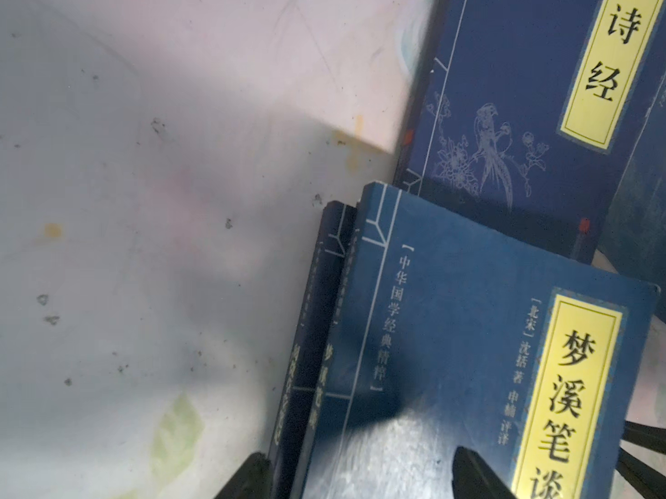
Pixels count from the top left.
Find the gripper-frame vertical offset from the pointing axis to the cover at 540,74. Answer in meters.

0.107 m up

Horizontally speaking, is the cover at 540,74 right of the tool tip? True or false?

true

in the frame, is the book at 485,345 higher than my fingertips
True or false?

true

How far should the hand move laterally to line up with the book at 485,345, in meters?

0.047 m right

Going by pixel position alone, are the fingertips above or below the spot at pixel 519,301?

below

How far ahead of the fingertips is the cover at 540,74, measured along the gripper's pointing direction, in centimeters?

~12.9 cm

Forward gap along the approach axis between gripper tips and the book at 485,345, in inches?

~1.2 in

